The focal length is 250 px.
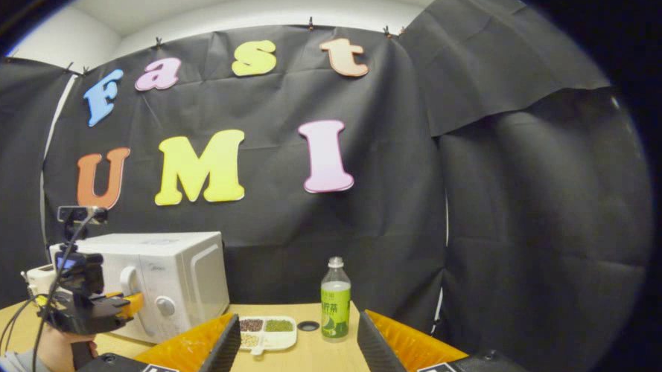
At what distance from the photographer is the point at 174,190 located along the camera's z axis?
681 mm

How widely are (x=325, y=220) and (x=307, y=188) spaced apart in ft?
0.405

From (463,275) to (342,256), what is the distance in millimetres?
403

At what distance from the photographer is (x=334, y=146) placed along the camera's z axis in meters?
0.753

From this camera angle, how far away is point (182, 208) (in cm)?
67.4

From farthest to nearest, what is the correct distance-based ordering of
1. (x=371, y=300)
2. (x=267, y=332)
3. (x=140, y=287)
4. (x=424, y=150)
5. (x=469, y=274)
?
1. (x=424, y=150)
2. (x=371, y=300)
3. (x=469, y=274)
4. (x=267, y=332)
5. (x=140, y=287)

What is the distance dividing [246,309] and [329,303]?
0.333 metres

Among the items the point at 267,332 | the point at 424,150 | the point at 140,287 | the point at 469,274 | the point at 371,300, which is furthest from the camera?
the point at 424,150

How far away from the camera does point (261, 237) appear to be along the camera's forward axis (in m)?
0.677

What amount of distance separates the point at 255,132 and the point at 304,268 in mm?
525

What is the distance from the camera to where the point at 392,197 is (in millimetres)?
748

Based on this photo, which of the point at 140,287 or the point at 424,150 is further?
the point at 424,150

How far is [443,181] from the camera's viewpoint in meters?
0.764

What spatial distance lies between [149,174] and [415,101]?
41.00 inches

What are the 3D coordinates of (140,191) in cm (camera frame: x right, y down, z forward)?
(-68.9, -0.8, 66.5)

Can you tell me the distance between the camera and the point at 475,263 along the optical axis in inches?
22.68

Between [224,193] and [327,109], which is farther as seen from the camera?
[327,109]

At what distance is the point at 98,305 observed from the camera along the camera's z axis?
6.72 inches

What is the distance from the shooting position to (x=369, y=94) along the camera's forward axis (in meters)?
0.803

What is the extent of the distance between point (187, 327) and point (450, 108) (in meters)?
0.984

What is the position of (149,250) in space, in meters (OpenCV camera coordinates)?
(-0.332, 0.124, 0.326)

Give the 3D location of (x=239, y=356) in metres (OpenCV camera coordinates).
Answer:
(-0.166, 0.374, 0.320)

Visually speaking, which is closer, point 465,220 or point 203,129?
point 465,220
